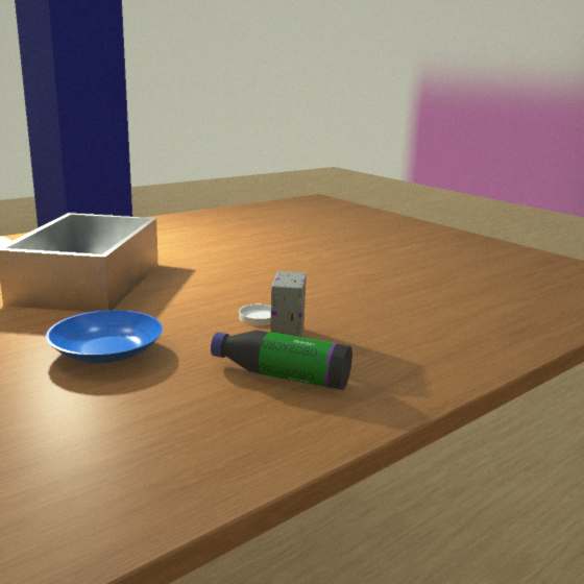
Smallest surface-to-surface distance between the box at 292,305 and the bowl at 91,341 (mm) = 139
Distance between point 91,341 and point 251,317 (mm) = 228
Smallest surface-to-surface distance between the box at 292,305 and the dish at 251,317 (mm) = 11
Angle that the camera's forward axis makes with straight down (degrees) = 70
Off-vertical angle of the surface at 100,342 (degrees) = 89
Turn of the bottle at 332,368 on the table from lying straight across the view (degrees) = 19
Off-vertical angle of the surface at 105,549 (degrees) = 90
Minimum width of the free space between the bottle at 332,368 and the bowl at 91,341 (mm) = 71
